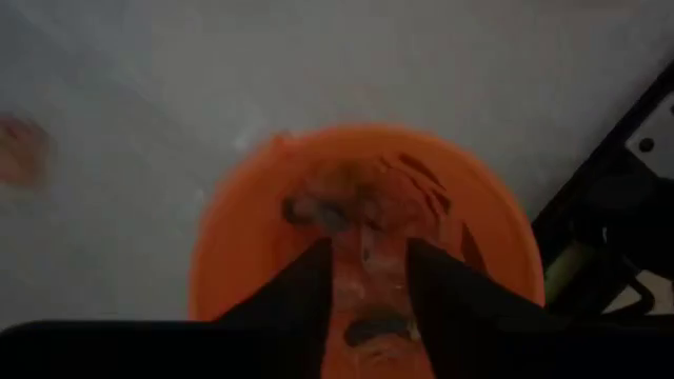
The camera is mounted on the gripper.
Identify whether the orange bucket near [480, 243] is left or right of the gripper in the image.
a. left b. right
b
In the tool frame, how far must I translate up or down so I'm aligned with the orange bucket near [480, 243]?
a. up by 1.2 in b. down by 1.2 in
b
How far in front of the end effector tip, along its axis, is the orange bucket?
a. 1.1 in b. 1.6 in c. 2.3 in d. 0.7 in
c
